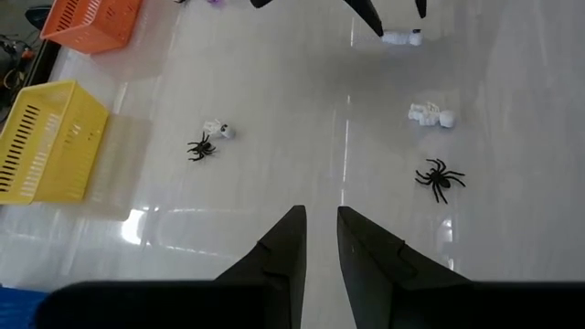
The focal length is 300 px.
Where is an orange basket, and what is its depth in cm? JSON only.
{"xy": [90, 24], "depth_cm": 37.8}
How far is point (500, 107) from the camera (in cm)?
21.8
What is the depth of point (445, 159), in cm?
22.1
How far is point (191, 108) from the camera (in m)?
0.339
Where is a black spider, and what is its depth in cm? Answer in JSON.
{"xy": [437, 178], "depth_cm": 21.9}
